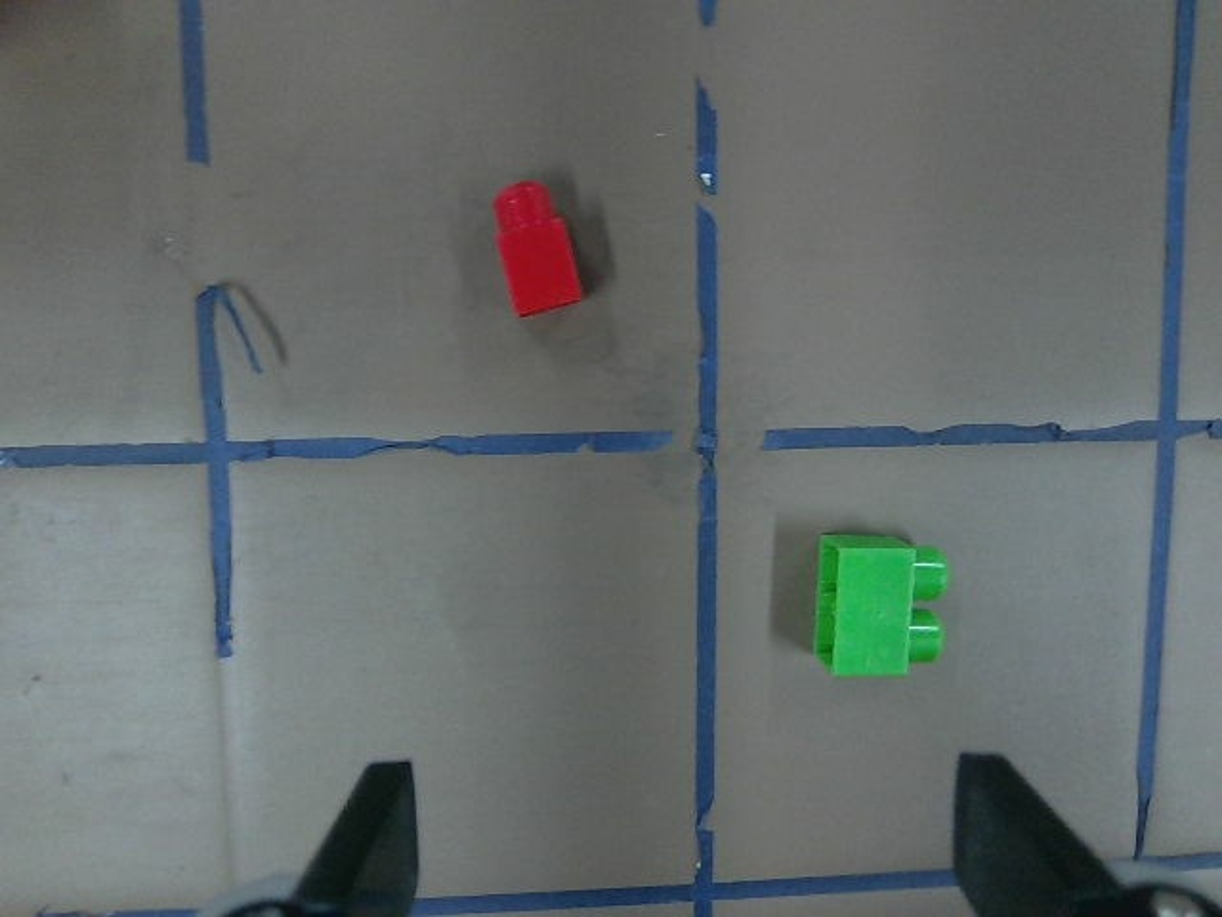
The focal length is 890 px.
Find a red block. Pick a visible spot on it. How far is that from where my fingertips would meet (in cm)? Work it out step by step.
Where the fingertips would meet: at (680, 778), depth: about 16.0 cm
Red block: at (537, 247), depth: about 39.5 cm
Ahead = object depth - fingertip depth = 39.5 - 16.0 = 23.5 cm
Right of the fingertips: about -4.6 cm
Down from the fingertips: about -15.2 cm
Straight-line distance = sqrt(ahead^2 + right^2 + down^2) = sqrt(23.5^2 + (-4.6)^2 + (-15.2)^2) = 28.4 cm
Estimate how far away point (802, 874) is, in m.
0.47
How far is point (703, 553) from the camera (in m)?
0.45
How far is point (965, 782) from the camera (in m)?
0.14
